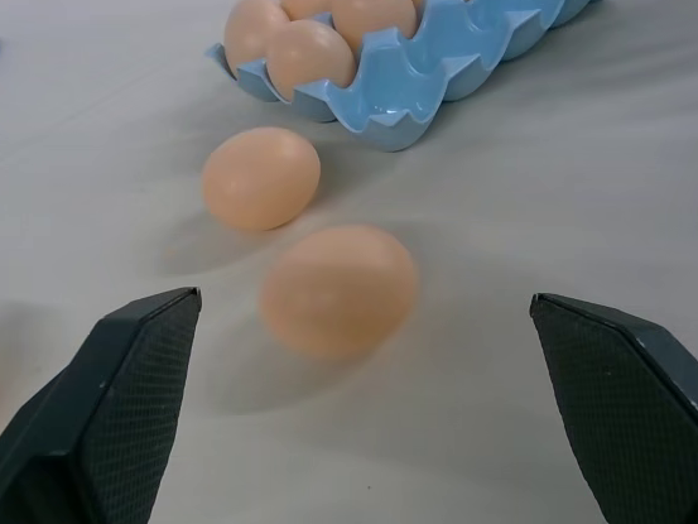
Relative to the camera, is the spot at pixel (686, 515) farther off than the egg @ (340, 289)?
No.

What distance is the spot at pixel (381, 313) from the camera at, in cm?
Approx. 15.1 centimetres.

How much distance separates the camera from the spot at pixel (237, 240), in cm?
Approx. 22.8 centimetres.

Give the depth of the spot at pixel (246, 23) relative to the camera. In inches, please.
Approx. 10.5 inches.

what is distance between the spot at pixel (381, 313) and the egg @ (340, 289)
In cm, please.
Approx. 1.5 centimetres.

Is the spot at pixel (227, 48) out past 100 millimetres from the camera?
Yes.

